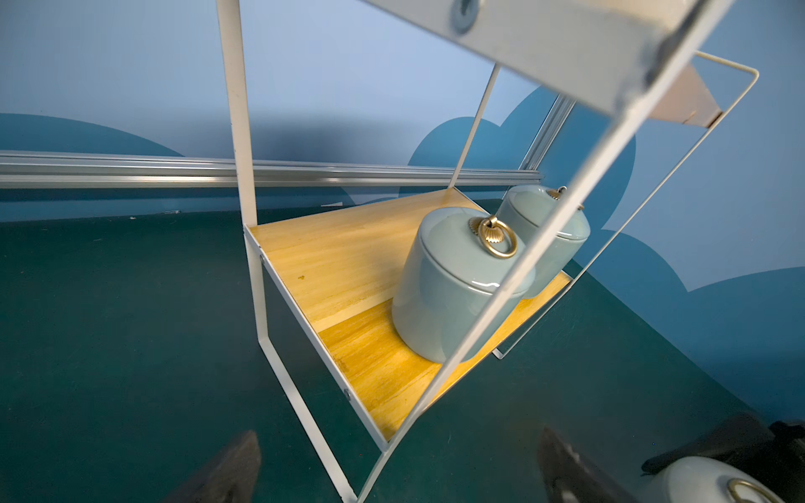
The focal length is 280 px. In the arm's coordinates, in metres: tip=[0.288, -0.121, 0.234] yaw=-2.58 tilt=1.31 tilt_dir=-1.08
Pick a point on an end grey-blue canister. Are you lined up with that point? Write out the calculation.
End grey-blue canister: at (454, 273)
Spot straight below the gripper: below the picture
Error right in the picture ≈ 0.028 m
Error up in the picture ≈ 0.073 m
Picture right, in the arm's axes = (cos(yaw), sin(yaw)) = (cos(-2.58), sin(-2.58)) = (-0.846, -0.533)
Picture up, in the arm's axes = (-sin(yaw), cos(yaw)) = (0.533, -0.846)
Move = error right · picture right + error up · picture up = 0.028 · (-0.846, -0.533) + 0.073 · (0.533, -0.846) = (0.015, -0.077) m
Target = tip + move = (0.288, -0.121) + (0.015, -0.077) = (0.303, -0.198) m
Distance to move = √(0.015² + (-0.077)²) = 0.078 m
Lined up (within 0.02 m)? 0.078 ≥ 0.02, so no
